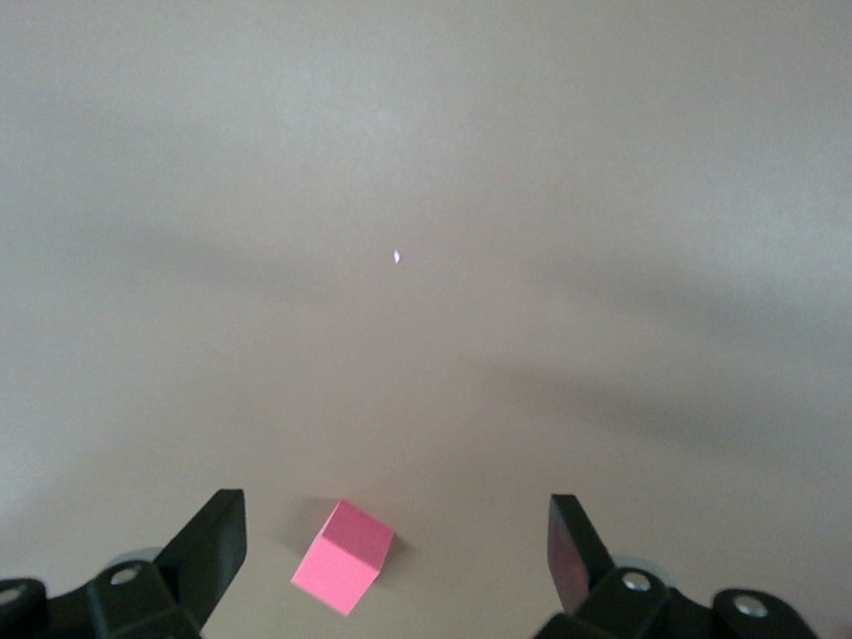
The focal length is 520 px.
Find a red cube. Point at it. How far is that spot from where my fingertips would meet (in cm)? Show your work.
Where the fingertips would meet: pixel (397, 520), depth ≈ 16.4 cm
Red cube: pixel (344, 557), depth ≈ 44.3 cm
Ahead = object depth - fingertip depth = 44.3 - 16.4 = 27.9 cm
Right of the fingertips ≈ -6.4 cm
Down from the fingertips ≈ 13.8 cm
Straight-line distance = sqrt(ahead^2 + right^2 + down^2) = sqrt(27.9^2 + (-6.4)^2 + 13.8^2) = 31.8 cm
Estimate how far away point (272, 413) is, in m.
0.479
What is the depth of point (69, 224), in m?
0.458
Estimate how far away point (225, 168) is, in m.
0.428
